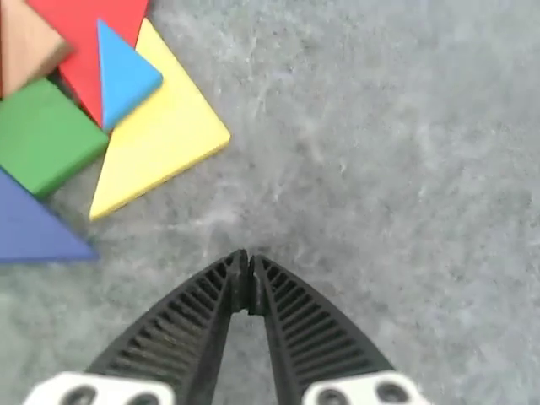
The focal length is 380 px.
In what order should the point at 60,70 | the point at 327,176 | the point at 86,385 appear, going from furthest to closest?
the point at 327,176, the point at 60,70, the point at 86,385

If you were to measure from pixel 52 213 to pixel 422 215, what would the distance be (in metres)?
0.18

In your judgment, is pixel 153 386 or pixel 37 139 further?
pixel 37 139

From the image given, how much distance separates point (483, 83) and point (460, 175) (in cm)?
7.5

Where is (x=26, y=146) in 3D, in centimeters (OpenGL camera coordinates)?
(-8.8, 1.9, -14.2)

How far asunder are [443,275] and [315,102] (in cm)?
11.3

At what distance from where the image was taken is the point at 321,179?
0.19m

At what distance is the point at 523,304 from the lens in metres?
0.21

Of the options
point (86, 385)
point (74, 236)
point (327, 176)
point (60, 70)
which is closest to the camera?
point (86, 385)

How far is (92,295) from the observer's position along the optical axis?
14.3cm

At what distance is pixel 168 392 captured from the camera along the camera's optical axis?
0.235 feet

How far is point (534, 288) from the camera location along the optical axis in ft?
0.72

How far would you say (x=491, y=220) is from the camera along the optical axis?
0.23m

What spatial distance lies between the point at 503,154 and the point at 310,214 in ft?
0.47

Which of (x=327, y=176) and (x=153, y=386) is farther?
(x=327, y=176)

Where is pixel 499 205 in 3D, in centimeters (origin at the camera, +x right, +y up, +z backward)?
(13.9, -0.5, -23.0)

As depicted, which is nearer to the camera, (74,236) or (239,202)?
(74,236)

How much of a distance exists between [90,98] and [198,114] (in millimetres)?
44

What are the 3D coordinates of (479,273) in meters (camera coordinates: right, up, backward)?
(0.117, -0.042, -0.211)

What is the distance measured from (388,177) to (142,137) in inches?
5.03

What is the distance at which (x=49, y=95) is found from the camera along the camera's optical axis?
0.492 ft

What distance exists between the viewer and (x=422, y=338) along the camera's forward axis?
0.19 metres

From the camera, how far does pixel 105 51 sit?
0.543 ft
